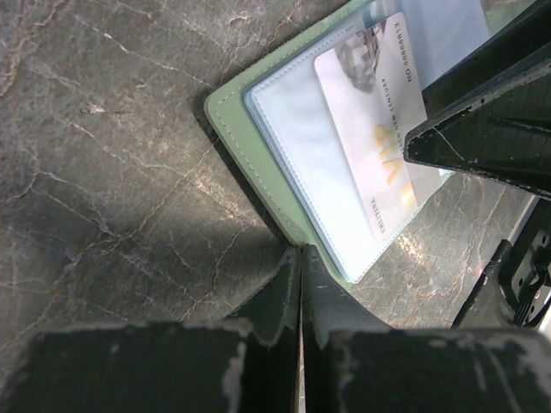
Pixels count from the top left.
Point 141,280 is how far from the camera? 12.3 centimetres.
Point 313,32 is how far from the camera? 13.7 centimetres.
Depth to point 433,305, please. 21.5 centimetres.
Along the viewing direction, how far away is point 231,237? 13.7 centimetres.
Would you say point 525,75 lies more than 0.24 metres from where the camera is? No.
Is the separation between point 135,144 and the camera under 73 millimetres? No.
